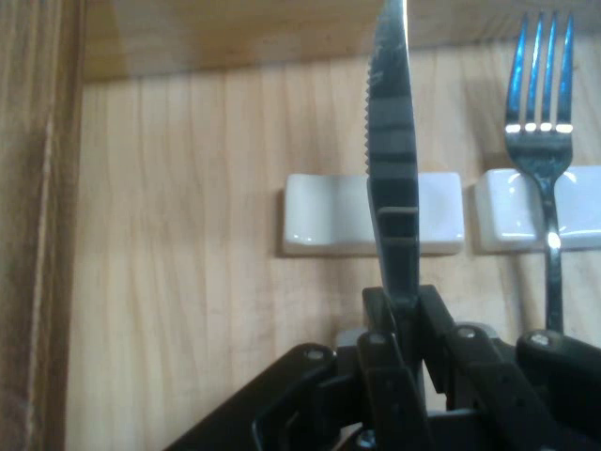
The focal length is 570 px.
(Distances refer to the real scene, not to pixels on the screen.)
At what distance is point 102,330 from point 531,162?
7.40 inches

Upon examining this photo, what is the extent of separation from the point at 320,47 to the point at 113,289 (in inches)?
5.59

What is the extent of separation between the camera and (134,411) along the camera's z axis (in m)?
0.226

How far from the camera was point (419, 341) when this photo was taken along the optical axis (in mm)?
166

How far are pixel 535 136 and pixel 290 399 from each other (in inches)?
6.48

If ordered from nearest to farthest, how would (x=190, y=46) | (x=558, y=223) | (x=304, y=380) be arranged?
(x=304, y=380)
(x=558, y=223)
(x=190, y=46)

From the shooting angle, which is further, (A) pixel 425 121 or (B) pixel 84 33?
(A) pixel 425 121

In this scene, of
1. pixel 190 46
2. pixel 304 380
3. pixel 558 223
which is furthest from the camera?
pixel 190 46

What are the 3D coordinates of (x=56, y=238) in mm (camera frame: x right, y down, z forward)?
(-60, 3, 141)

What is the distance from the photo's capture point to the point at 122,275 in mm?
245

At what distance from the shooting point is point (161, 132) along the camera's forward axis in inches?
10.42

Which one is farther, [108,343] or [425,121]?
[425,121]

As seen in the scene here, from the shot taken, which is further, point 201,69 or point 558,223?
point 201,69

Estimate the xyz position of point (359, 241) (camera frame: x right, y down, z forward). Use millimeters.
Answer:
(23, 6, 227)

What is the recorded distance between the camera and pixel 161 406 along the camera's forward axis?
22.6 cm

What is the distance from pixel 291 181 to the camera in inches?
9.25

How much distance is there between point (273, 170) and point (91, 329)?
103 millimetres

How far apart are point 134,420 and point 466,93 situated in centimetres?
20.0

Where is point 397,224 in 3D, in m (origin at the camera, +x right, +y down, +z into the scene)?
(0.029, 0.000, 0.169)

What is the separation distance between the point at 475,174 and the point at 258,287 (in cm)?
10.7

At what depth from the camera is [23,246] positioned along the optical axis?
135 mm

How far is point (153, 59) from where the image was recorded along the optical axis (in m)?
0.260

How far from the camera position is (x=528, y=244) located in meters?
0.227
